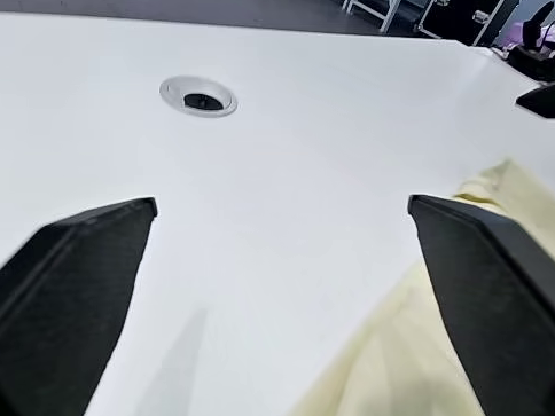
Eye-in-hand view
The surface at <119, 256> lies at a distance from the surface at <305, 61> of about 42.8 cm.
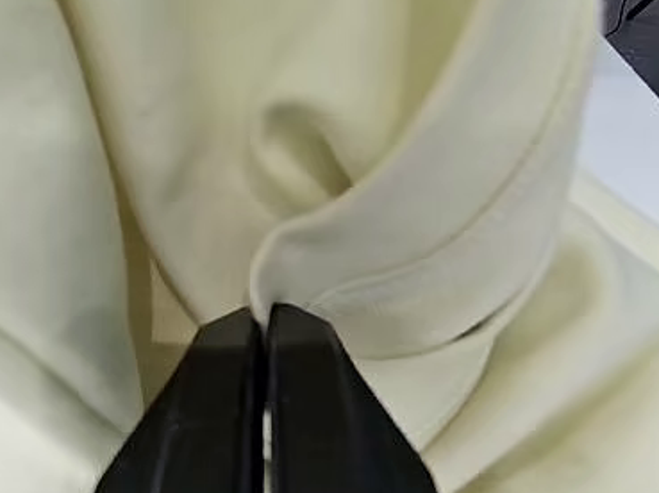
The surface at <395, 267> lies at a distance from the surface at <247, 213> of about 2.8 cm.
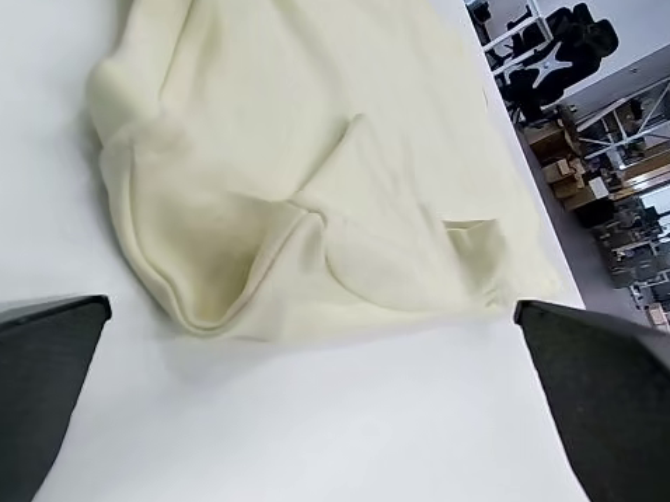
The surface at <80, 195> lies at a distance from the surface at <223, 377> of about 6.0 cm.
